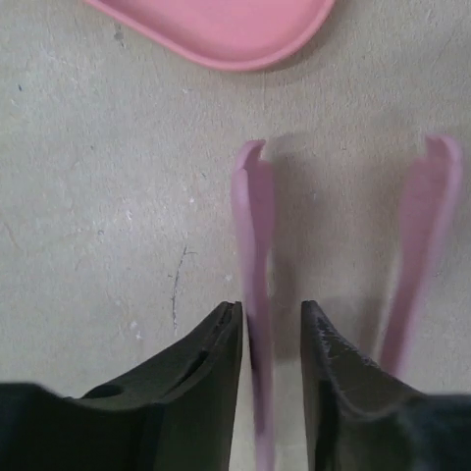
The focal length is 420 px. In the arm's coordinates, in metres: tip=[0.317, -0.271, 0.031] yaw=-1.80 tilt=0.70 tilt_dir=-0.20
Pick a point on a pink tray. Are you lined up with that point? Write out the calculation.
Pink tray: pixel (233, 34)
Where the gripper would land, going straight down: (273, 298)
Offset right in the picture ≈ -0.013 m
Offset up in the picture ≈ 0.096 m
Picture right, in the arm's axes = (cos(yaw), sin(yaw)) = (cos(-1.80), sin(-1.80)) = (-0.227, -0.974)
Picture up, in the arm's axes = (-sin(yaw), cos(yaw)) = (0.974, -0.227)
Move = offset right · picture right + offset up · picture up = -0.013 · (-0.227, -0.974) + 0.096 · (0.974, -0.227) = (0.096, -0.009) m
Goal = tip + move = (0.317, -0.271) + (0.096, -0.009) = (0.413, -0.280) m
Distance to move = √(0.096² + (-0.009)²) = 0.096 m
Lined up (within 0.02 m)? 0.096 ≥ 0.02, so no
